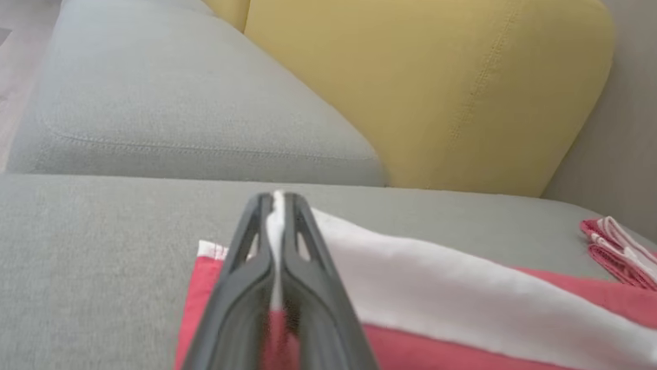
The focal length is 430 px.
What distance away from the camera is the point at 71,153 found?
1.560ft

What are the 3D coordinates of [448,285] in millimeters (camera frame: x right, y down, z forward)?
(34, 29, 130)

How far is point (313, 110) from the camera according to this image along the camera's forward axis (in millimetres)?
770

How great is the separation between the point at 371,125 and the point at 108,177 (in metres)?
0.556

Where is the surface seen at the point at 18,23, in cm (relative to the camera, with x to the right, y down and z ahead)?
(-155.3, -81.7, 190.6)

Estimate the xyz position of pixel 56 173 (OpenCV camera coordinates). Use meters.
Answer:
(-0.324, -0.014, 0.470)

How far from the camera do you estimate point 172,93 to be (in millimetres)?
614

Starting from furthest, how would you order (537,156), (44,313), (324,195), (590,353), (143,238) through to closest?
(537,156)
(324,195)
(143,238)
(44,313)
(590,353)

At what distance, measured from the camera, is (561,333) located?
0.482 feet

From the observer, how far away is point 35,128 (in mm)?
489

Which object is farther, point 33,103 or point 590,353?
point 33,103

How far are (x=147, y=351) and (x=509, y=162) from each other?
0.677m

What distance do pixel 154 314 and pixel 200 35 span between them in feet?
3.044

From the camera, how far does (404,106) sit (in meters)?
0.765

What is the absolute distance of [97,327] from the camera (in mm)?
217

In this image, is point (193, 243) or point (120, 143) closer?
point (193, 243)

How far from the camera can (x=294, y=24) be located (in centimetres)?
116.8

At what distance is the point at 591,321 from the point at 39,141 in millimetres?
558

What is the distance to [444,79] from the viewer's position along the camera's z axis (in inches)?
27.32

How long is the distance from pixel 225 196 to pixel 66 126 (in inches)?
10.48

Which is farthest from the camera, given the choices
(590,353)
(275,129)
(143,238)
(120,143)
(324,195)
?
(275,129)

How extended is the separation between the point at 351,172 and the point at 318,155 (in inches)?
2.58

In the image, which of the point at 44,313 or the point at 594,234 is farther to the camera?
the point at 594,234
